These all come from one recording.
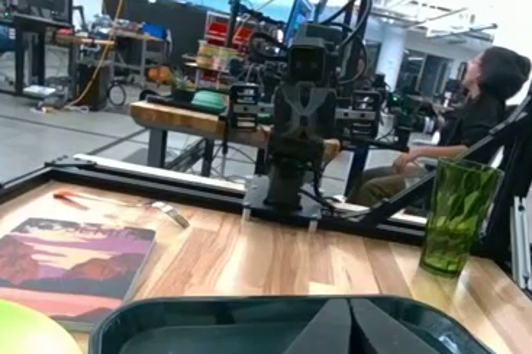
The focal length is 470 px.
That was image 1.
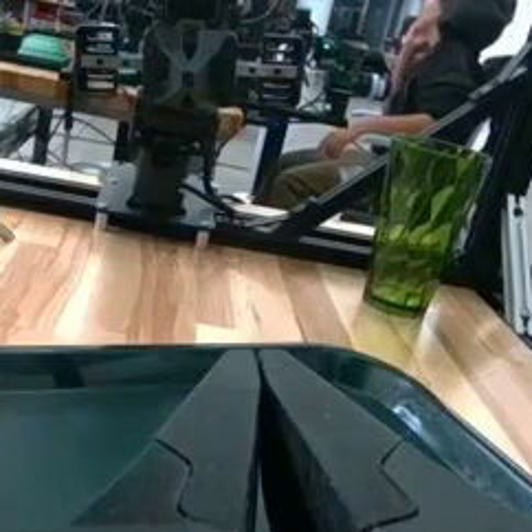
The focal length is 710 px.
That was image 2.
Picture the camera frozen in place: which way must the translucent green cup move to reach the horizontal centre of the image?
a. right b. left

b

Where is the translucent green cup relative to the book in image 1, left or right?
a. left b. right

b

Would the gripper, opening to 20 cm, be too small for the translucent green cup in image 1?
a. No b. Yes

a

